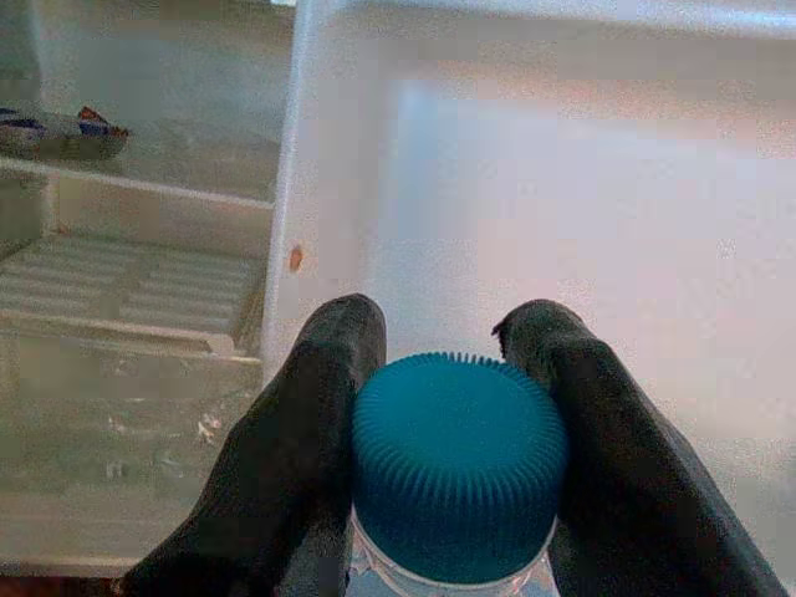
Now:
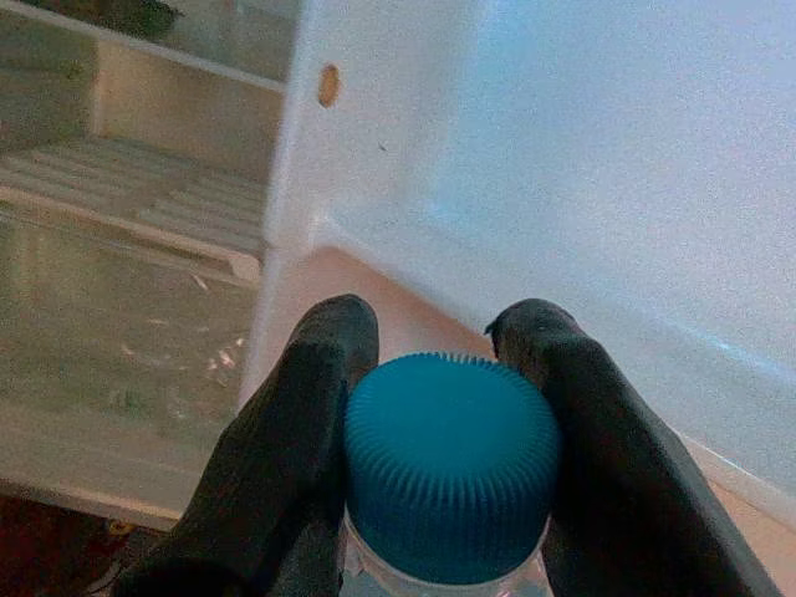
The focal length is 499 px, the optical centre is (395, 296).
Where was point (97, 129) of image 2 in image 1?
[51, 226]
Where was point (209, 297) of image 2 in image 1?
[190, 372]
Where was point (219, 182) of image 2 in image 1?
[176, 262]
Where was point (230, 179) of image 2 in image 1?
[185, 257]
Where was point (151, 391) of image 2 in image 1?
[144, 459]
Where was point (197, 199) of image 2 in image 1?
[162, 285]
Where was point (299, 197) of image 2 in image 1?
[283, 329]
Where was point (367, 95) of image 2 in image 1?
[320, 257]
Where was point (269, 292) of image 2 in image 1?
hidden
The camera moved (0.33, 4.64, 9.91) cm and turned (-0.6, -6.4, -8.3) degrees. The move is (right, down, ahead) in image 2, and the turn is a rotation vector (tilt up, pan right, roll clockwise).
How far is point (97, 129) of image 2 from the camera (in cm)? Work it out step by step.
Match in image 1: (51, 226)
Lens distortion: small
With the camera's turn undone = (51, 226) rotated by (0.6, 6.4, 8.3) degrees = (140, 183)
Disparity in y = 183 - 129 = 54 px
Pixels from centre = 183 - 296 = -113 px
Depth = (focal length * move down - pixels from centre * move ahead) / disparity = (499 * 4.64 - (-113) * 9.91) / 54 = (2315.36 - (-1119.83)) / 54 = 3435.19 / 54 = 63.6 cm
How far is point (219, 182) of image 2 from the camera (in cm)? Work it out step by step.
Match in image 1: (176, 262)
Lens distortion: small
With the camera's turn undone = (176, 262) rotated by (0.6, 6.4, 8.3) degrees = (246, 232)
Disparity in y = 232 - 182 = 50 px
Pixels from centre = 232 - 296 = -64 px
Depth = (focal length * move down - pixels from centre * move ahead) / disparity = (499 * 4.64 - (-64) * 9.91) / 50 = (2315.36 - (-634.24)) / 50 = 2949.6 / 50 = 59.0 cm
